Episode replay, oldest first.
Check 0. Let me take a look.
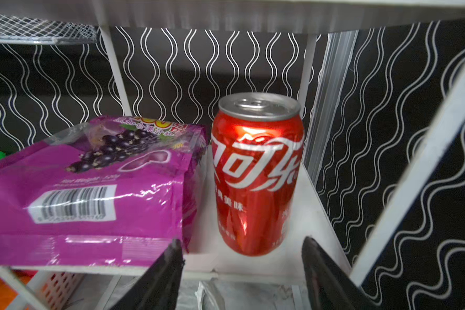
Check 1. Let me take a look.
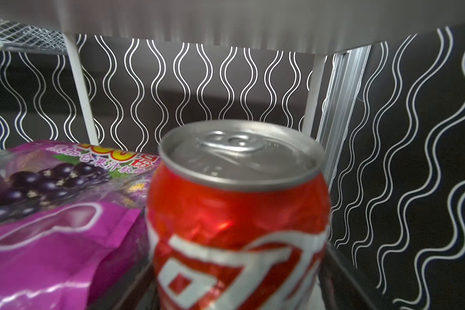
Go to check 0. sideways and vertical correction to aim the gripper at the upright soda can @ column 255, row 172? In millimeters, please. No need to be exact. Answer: right by 9, up by 30
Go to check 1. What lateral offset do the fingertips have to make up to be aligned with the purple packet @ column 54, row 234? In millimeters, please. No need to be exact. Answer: left by 83
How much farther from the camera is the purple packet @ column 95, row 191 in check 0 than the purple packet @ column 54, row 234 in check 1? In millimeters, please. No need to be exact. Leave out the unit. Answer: 35
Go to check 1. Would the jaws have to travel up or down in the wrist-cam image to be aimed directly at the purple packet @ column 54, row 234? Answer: up
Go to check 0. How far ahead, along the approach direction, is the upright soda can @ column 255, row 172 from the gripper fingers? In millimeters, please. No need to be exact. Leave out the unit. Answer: 24
